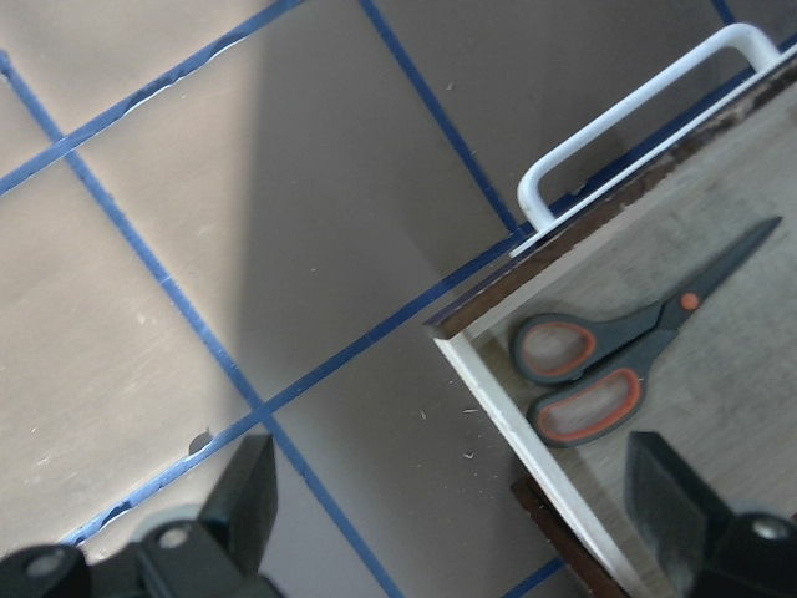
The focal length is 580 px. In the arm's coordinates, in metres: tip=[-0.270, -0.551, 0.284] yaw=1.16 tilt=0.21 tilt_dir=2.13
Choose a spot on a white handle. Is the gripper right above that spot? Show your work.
White handle: pixel (740, 36)
Going straight down, the gripper lands at: (387, 337)
Gap right in the picture ≈ 0.184 m
Gap up in the picture ≈ 0.174 m
Picture right, in the arm's axes = (cos(yaw), sin(yaw)) = (cos(1.16), sin(1.16)) = (0.399, 0.917)
Picture up, in the arm's axes = (-sin(yaw), cos(yaw)) = (-0.917, 0.399)
Move = gap right · picture right + gap up · picture up = 0.184 · (0.399, 0.917) + 0.174 · (-0.917, 0.399) = (-0.086, 0.238) m
Goal = tip + move = (-0.270, -0.551) + (-0.086, 0.238) = (-0.356, -0.313) m
Distance to move = √((-0.086)² + 0.238²) = 0.253 m
Lined up (within 0.02 m)? 0.253 ≥ 0.02, so no
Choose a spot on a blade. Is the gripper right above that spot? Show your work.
Blade: pixel (690, 295)
Going straight down, the gripper lands at: (387, 337)
Gap right in the picture ≈ 0.168 m
Gap up in the picture ≈ 0.033 m
Picture right, in the arm's axes = (cos(yaw), sin(yaw)) = (cos(1.16), sin(1.16)) = (0.399, 0.917)
Picture up, in the arm's axes = (-sin(yaw), cos(yaw)) = (-0.917, 0.399)
Move = gap right · picture right + gap up · picture up = 0.168 · (0.399, 0.917) + 0.033 · (-0.917, 0.399) = (0.037, 0.167) m
Goal = tip + move = (-0.270, -0.551) + (0.037, 0.167) = (-0.233, -0.384) m
Distance to move = √(0.037² + 0.167²) = 0.171 m
Lined up (within 0.02 m)? 0.171 ≥ 0.02, so no
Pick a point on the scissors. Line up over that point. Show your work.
Scissors: pixel (607, 358)
Going straight down, the gripper lands at: (387, 337)
Gap right in the picture ≈ 0.117 m
Gap up in the picture ≈ -0.001 m
Picture right, in the arm's axes = (cos(yaw), sin(yaw)) = (cos(1.16), sin(1.16)) = (0.399, 0.917)
Picture up, in the arm's axes = (-sin(yaw), cos(yaw)) = (-0.917, 0.399)
Move = gap right · picture right + gap up · picture up = 0.117 · (0.399, 0.917) + (-0.001) · (-0.917, 0.399) = (0.048, 0.107) m
Goal = tip + move = (-0.270, -0.551) + (0.048, 0.107) = (-0.222, -0.444) m
Distance to move = √(0.048² + 0.107²) = 0.117 m
Already lined up (within 0.02 m)? 0.117 ≥ 0.02, so no
